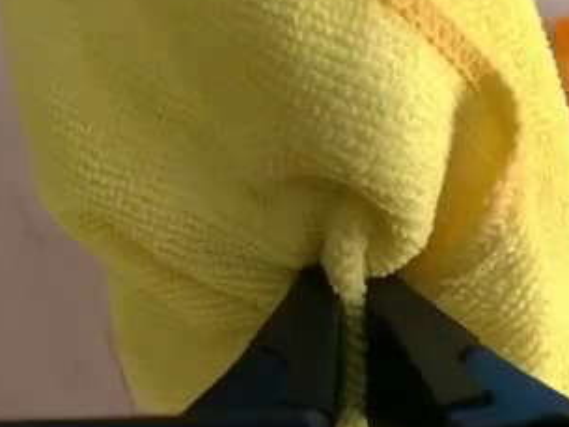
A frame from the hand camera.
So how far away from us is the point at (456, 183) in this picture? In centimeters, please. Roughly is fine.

10 centimeters

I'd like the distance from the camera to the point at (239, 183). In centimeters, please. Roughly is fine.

9 centimeters

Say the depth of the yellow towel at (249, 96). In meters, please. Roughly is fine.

0.08 meters

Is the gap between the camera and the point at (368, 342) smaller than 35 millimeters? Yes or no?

No

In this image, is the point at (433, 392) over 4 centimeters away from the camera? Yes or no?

Yes

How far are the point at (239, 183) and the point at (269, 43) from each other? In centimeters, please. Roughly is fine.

2 centimeters

